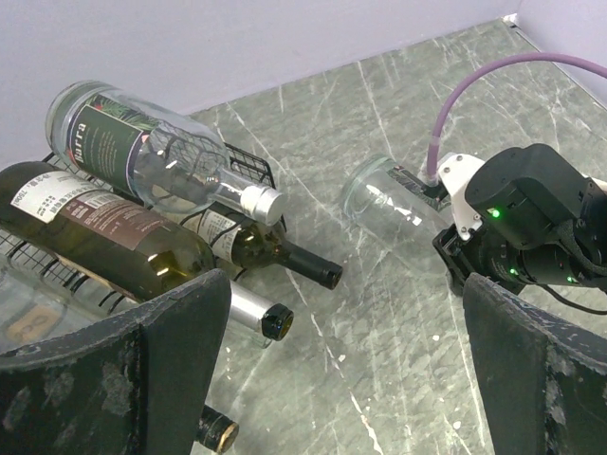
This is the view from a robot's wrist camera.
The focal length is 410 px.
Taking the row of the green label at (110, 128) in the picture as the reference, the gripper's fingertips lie below it.
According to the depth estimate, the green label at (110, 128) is 0.37 m from the camera.
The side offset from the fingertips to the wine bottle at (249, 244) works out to 0.12 m left.
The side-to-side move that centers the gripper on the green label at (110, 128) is 0.22 m left.
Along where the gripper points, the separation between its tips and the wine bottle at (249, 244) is 0.20 m.
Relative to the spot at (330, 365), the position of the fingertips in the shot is higher.
